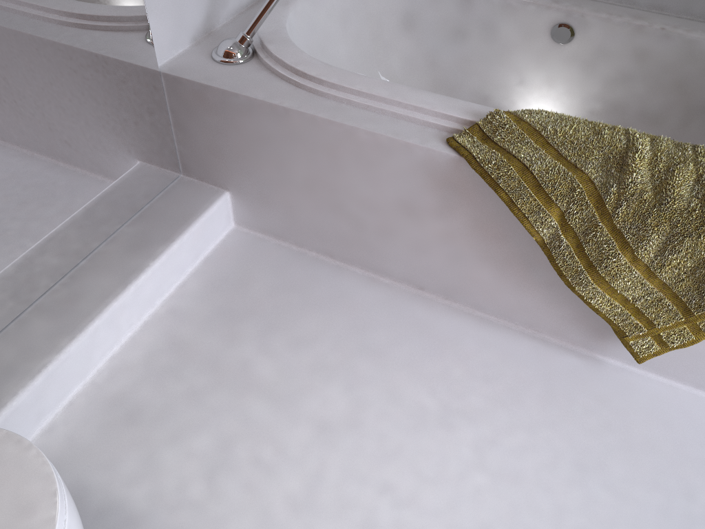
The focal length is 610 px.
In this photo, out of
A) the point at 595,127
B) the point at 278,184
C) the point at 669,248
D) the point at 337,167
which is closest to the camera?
the point at 669,248

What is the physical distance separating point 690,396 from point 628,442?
224mm

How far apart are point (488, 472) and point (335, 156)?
80 cm

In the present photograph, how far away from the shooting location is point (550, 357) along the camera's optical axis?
59.4 inches

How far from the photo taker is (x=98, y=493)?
1232mm

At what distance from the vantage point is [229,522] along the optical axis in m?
1.20

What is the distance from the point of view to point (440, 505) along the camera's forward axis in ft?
4.05

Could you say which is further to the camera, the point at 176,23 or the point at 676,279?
the point at 176,23

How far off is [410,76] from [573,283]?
1129 mm

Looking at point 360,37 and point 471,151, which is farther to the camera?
point 360,37

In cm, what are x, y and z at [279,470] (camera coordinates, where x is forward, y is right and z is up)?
(128, -15, -43)

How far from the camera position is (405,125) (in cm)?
140

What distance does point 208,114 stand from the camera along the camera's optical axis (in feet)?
5.16

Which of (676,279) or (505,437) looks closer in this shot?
(676,279)

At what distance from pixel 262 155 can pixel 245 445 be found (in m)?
0.72

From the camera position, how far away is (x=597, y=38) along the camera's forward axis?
1.85 meters

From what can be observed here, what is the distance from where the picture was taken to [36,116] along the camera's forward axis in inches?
49.2

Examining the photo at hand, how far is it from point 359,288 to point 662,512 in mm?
859

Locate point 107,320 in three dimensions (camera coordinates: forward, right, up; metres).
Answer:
(1.42, -0.57, -0.13)

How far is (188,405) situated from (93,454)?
217mm

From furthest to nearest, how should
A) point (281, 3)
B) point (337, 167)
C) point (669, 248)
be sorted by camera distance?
point (281, 3), point (337, 167), point (669, 248)

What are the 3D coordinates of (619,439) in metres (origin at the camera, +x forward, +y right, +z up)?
(1.35, 0.59, -0.39)

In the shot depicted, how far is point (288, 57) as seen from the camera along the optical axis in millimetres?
1551
